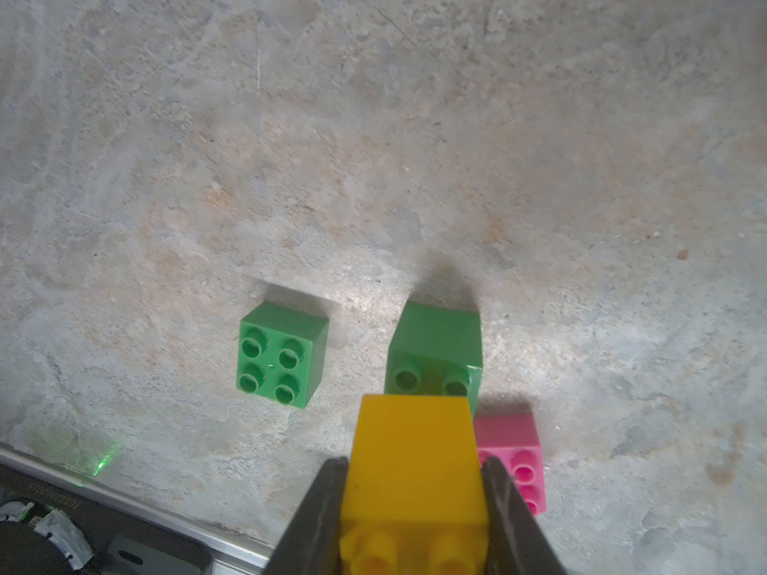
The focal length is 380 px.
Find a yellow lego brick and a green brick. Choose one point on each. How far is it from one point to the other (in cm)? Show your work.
Yellow lego brick: pixel (412, 512), depth ~ 7.1 cm
Green brick: pixel (281, 334), depth ~ 15.7 cm
Difference in the image plane ~ 5.6 cm
Depth difference = 15.7 - 7.1 = 8.6 cm
Total distance = sqrt(difference in the image plane**2 + depth difference**2) = sqrt(5.6**2 + 8.6**2) = 10.3 cm
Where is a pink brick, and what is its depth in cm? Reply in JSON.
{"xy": [506, 436], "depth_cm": 16.1}
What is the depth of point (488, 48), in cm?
13.4
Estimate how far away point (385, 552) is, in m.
0.068
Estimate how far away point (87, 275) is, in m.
0.190
